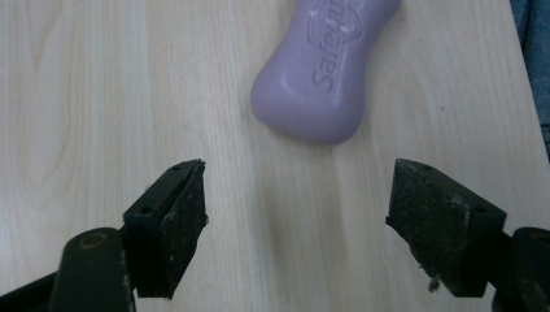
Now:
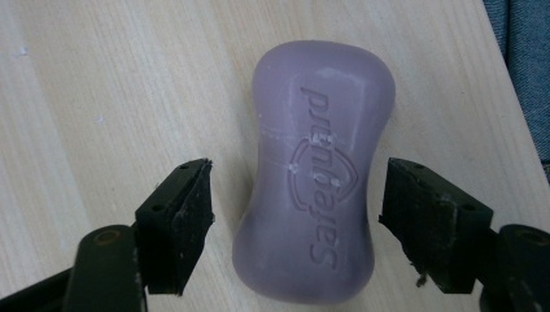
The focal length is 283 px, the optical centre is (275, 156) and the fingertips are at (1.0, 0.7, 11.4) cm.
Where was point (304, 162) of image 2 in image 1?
[322, 11]
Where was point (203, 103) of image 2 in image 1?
out of view
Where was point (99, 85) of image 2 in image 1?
out of view
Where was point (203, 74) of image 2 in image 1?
out of view
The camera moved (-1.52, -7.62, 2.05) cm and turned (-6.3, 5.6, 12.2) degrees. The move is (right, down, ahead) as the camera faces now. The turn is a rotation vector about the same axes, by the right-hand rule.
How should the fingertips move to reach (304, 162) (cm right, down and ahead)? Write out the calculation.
Match in image 1: (322, 11)
Lens distortion: small
With the camera's turn undone = (322, 11) rotated by (6.3, -5.6, -12.2) degrees = (259, -34)
Disparity in y = -34 - 162 = -196 px
Pixels from centre = -34 - 156 = -190 px
Depth = (focal length · move down - pixels from centre · move ahead) / disparity = (283 · (-7.62) - (-190) · 2.05) / (-196) = (-2156.46 - (-389.5)) / (-196) = -1766.96 / (-196) = 9.0 cm
Right of the camera = (x - centre x) · depth / focal length = (304 - 275) · 9.0 / 283 = 0.9 cm
Down from the camera = (y - centre y) · depth / focal length = (162 - 156) · 9.0 / 283 = 0.2 cm
From the fingertips = (right, down, depth) - fingertips = (0.9, 0.2, 9.0) - (1.0, 0.7, 11.4) = (-0.1, -0.5, -2.4) cm
Between the fingers? maybe
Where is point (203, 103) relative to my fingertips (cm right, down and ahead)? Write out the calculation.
Match in image 1: out of view, so can't triangulate
Estimated depth ≈ 12.5 cm
Right of the camera = (x - centre x) · depth / focal length = (203 - 275) · 12.5 / 283 = -3.2 cm
Down from the camera = (y - centre y) · depth / focal length = (103 - 156) · 12.5 / 283 = -2.3 cm
From the fingertips = (right, down, depth) - fingertips = (-3.2, -2.3, 12.5) - (1.0, 0.7, 11.4) = (-4.2, -3.0, 1.1) cm
Between the fingers? no
